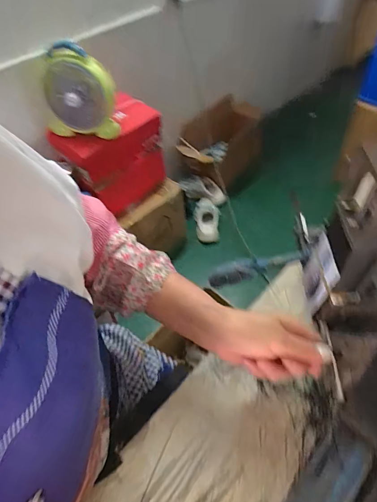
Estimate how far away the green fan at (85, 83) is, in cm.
98.4
